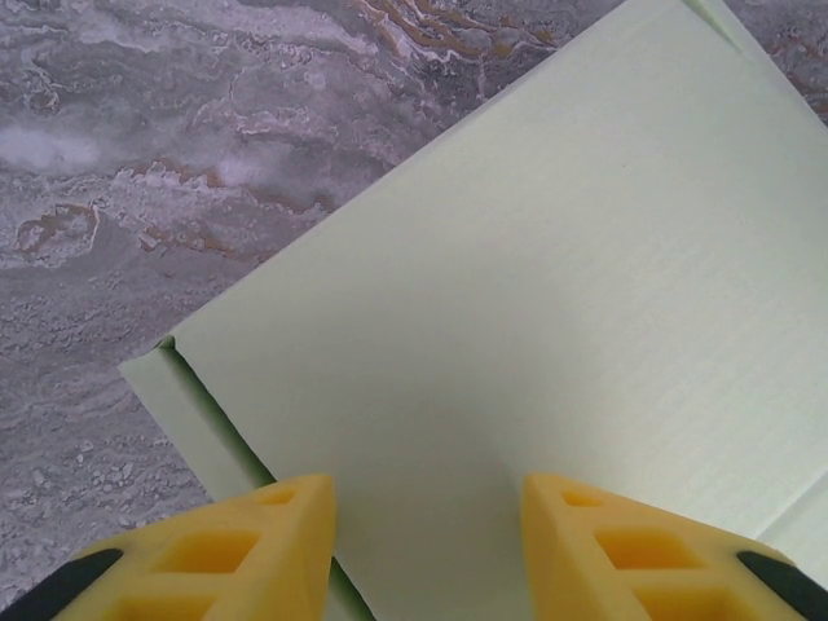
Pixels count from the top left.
Would the horizontal pixel coordinate of the centre be smaller than that of the narrow side strip located at column 194, row 414?
Answer:
no
If x runs from the photo's left edge rightward, is the card located at column 518, row 324's x minus the narrow side strip located at column 194, row 414's x positive?
Answer:
yes
Which direction, left or right as seen by the camera, moves the card located at column 518, row 324 horizontally farther from the marble located at column 155, row 155?
Answer:
right
Suppose the marble located at column 155, row 155 and the narrow side strip located at column 194, row 414 were shifted, keeping their distances from the camera, so it looked straight through both. Which would be in front, the marble located at column 155, row 155 or the narrow side strip located at column 194, row 414?
Answer:
the narrow side strip
Were the photo printed and hung upside down on a wall, which of the card located at column 518, row 324 or the marble located at column 155, row 155 would be seen nearer the ceiling?
Answer:
the card
